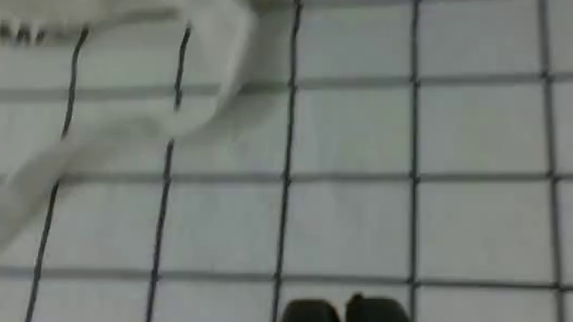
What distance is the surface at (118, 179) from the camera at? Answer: approximately 39.4 cm
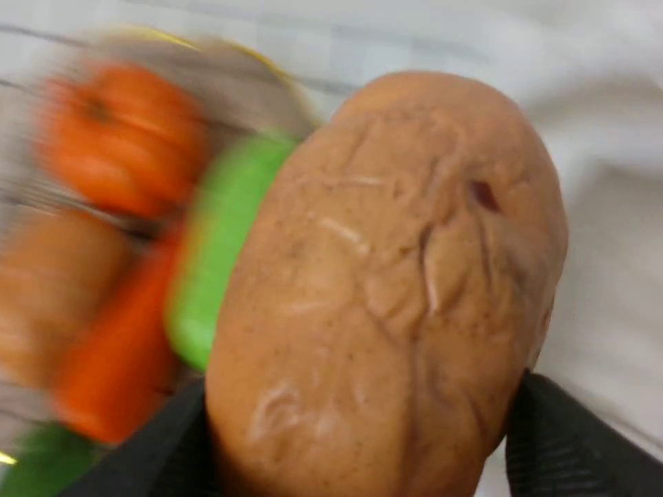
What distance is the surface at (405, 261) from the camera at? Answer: approximately 8.5 cm
